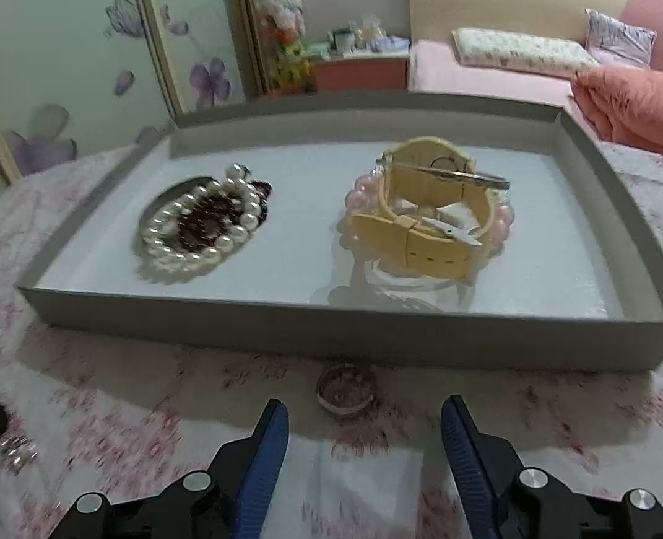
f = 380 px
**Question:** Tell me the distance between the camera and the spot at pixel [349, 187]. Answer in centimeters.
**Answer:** ~22.8 cm.

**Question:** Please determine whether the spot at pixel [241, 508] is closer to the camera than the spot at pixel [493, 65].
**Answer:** Yep.

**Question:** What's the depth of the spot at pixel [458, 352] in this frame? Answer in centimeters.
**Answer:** ~12.3 cm.

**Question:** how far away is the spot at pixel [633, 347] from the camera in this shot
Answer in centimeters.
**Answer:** ~10.3 cm.

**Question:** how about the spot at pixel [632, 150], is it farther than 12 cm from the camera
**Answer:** Yep.

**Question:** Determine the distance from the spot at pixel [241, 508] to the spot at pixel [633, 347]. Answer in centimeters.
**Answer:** ~13.5 cm.

